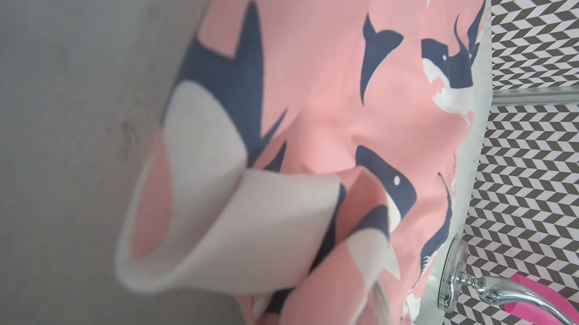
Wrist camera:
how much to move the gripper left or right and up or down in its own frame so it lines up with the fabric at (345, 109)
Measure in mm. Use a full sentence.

Shift 24 mm right and 61 mm up.

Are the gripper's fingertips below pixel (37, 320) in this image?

No.

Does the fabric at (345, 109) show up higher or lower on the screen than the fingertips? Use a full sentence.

In the photo, the fabric at (345, 109) appears higher than the fingertips.

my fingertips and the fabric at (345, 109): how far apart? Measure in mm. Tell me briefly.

Distance from the fingertips to the fabric at (345, 109): 76 mm.

